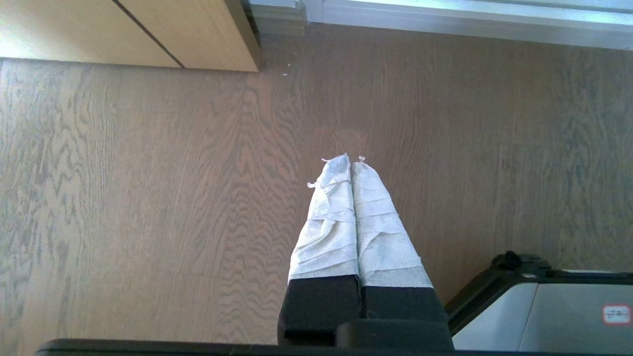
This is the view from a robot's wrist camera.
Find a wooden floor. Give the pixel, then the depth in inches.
column 148, row 197, 27 inches
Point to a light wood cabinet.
column 148, row 30
